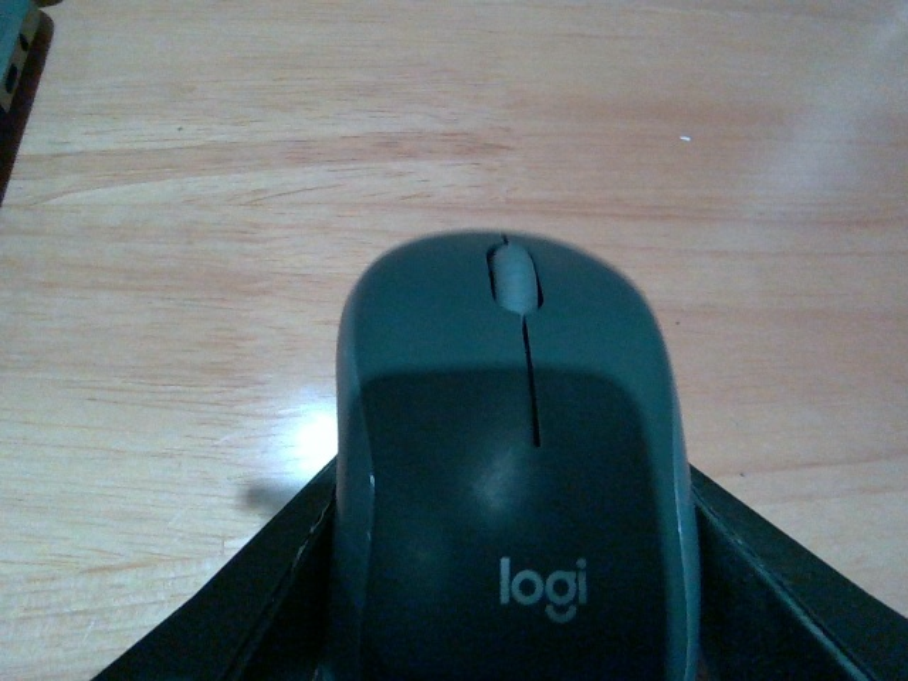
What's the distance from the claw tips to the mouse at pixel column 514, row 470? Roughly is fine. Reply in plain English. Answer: Measured from the fingertips, the mouse at pixel column 514, row 470 is 3 cm away.
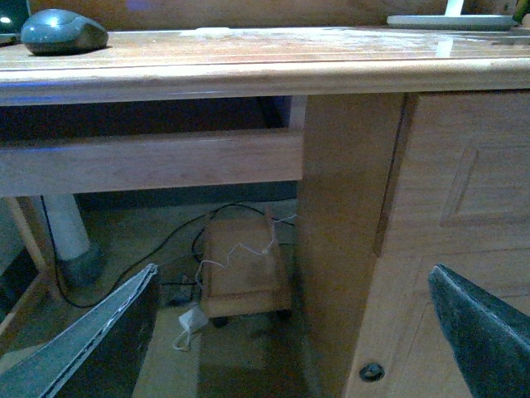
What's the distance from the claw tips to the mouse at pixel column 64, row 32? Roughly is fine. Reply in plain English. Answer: Measured from the fingertips, the mouse at pixel column 64, row 32 is 36 cm away.
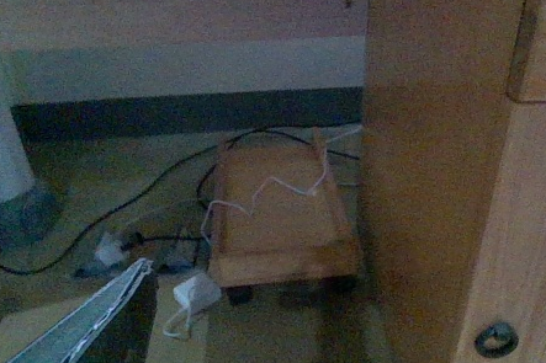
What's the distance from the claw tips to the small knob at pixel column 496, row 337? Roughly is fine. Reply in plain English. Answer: Measured from the fingertips, the small knob at pixel column 496, row 337 is 43 cm away.
